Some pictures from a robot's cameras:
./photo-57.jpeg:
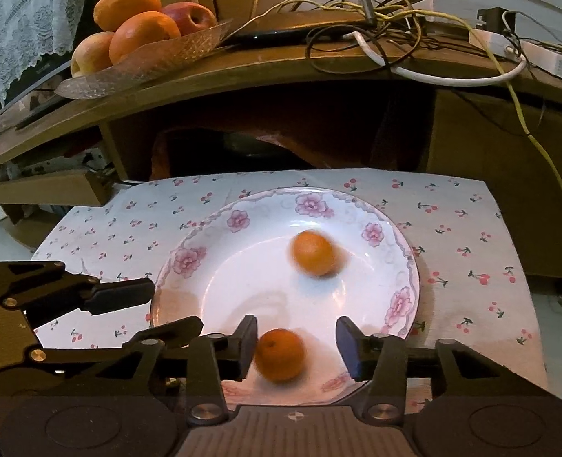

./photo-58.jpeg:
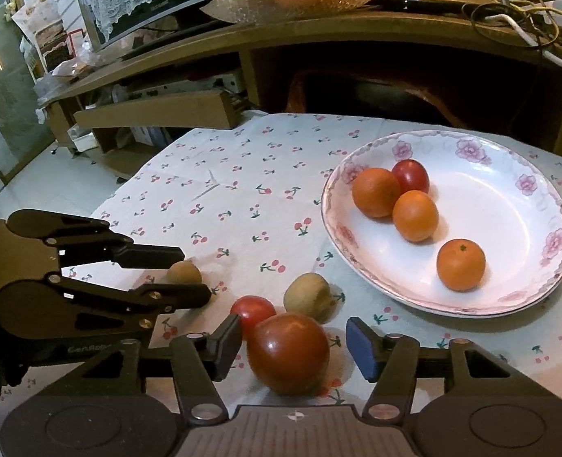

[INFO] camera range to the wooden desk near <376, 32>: 252 millimeters
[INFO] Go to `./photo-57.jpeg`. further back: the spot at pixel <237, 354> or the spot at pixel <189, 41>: The spot at pixel <189, 41>
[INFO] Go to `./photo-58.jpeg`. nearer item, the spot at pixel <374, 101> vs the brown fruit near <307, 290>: The brown fruit near <307, 290>
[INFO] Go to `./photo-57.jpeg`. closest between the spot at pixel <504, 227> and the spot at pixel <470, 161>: The spot at pixel <504, 227>
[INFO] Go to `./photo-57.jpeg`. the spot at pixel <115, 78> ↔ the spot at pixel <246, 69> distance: 145 millimeters
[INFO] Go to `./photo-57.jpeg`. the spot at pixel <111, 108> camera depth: 291 millimeters
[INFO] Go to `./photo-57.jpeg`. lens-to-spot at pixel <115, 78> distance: 261 millimeters
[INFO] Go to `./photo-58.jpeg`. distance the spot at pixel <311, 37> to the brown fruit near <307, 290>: 282 millimeters
